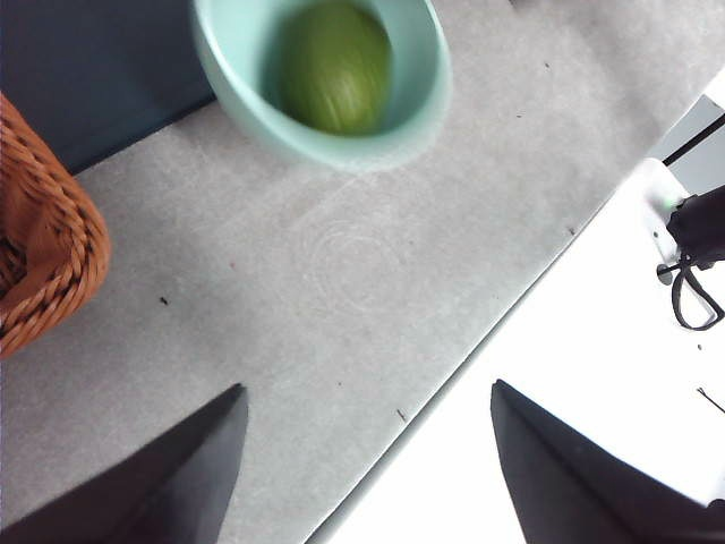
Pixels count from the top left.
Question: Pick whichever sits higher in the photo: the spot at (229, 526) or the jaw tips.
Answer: the jaw tips

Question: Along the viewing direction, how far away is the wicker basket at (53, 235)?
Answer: 230 mm

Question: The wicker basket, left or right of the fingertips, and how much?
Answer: left by 142 mm

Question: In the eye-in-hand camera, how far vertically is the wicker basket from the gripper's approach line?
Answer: up by 6 mm

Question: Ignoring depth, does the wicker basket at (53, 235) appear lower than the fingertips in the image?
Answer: no

